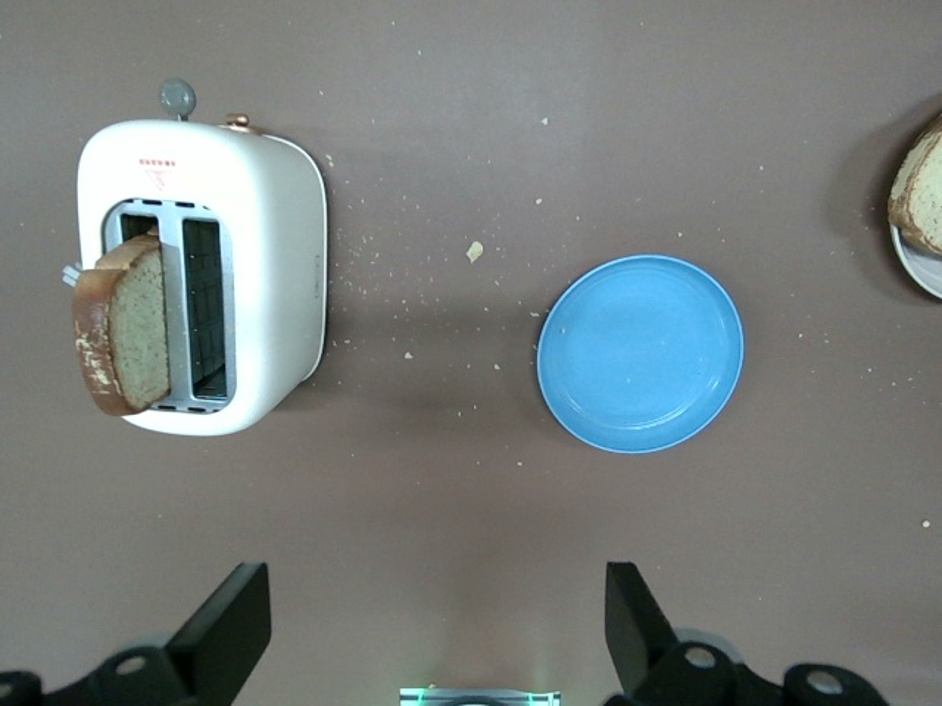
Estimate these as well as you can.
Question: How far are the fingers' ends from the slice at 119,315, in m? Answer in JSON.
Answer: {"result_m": 0.286}

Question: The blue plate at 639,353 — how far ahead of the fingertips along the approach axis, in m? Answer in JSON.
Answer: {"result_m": 0.405}

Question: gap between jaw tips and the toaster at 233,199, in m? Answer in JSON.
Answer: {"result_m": 0.309}

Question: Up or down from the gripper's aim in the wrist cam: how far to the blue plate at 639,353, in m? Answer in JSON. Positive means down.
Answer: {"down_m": -0.033}

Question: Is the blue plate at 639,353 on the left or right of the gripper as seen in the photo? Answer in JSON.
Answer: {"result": "right"}

